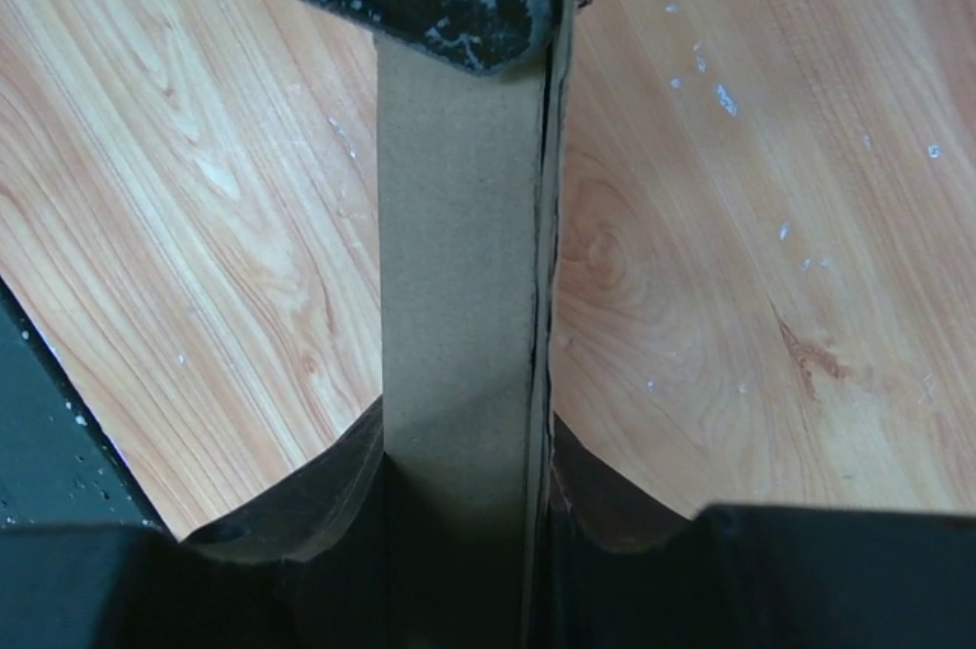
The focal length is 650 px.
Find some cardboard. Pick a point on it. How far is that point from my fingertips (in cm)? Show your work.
Where the fingertips would meet: at (432, 413), depth ≈ 14.9 cm
Cardboard: at (467, 127), depth ≈ 8.3 cm
Forward = object depth − fingertip depth = 8.3 − 14.9 = -6.6 cm
Right of the fingertips ≈ 0.7 cm
Down from the fingertips ≈ -4.4 cm
Total distance = √(forward² + right² + down²) = √((-6.6)² + 0.7² + (-4.4)²) = 8.0 cm
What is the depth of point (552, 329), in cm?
18.5
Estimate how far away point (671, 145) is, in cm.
17.0
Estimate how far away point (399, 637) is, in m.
0.11
